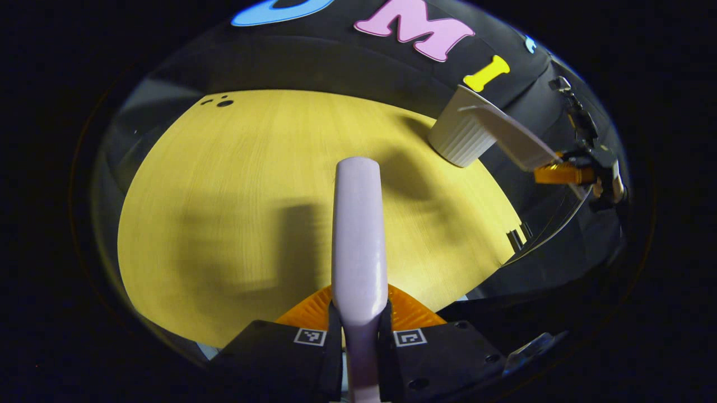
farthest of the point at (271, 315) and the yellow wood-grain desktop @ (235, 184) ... the yellow wood-grain desktop @ (235, 184)
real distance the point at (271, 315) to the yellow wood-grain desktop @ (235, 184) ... 201 mm
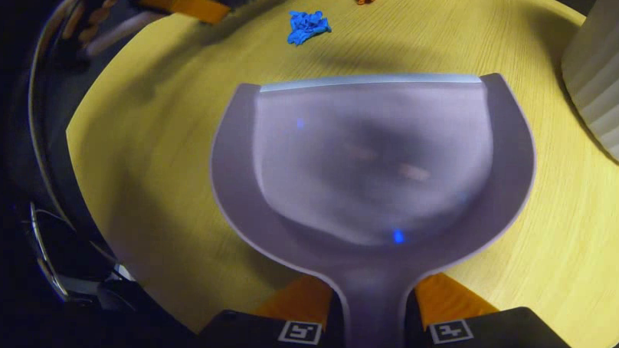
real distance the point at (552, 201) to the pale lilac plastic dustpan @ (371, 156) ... 142 mm
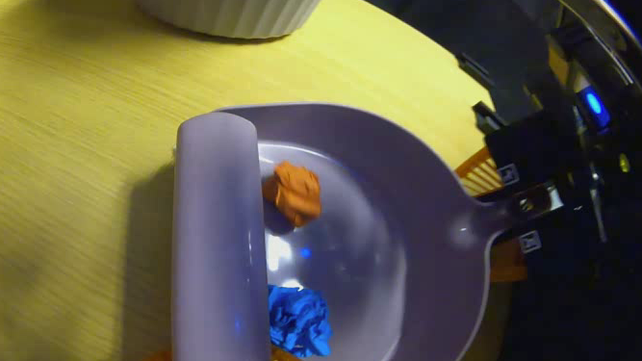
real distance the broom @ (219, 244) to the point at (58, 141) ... 125 mm
